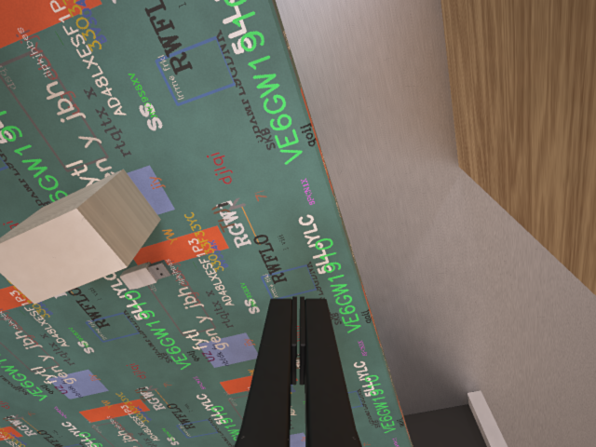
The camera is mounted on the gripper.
Prompt: Which has more distance from the camera: the point at (568, 428) or the plug at (145, 274)?
(a) the point at (568, 428) (b) the plug at (145, 274)
Response: a

Prompt: distance camera the point at (27, 23)
(a) 9.9 inches (b) 7.0 inches
Response: b

Prompt: Order the point at (187, 325) and the block at (77, 238) by distance to the camera: which is closest?
(a) the block at (77, 238) (b) the point at (187, 325)
Response: a

Prompt: I'm wondering how far the block at (77, 238) is from the plug at (145, 274).
(a) 1.4 inches (b) 13.5 inches (c) 6.3 inches (d) 2.9 inches
Response: d

Prompt: Depth of the point at (332, 15) from the viewer?
(a) 177.5 inches (b) 61.3 inches (c) 36.0 inches (d) 104.3 inches
Response: c

Prompt: Which of the point at (92, 43) or the point at (241, 289) is the shorter distance from the camera?
(a) the point at (92, 43) (b) the point at (241, 289)
Response: a

Prompt: Report the depth value at the point at (207, 180).
(a) 8.7 inches (b) 4.8 inches
Response: a

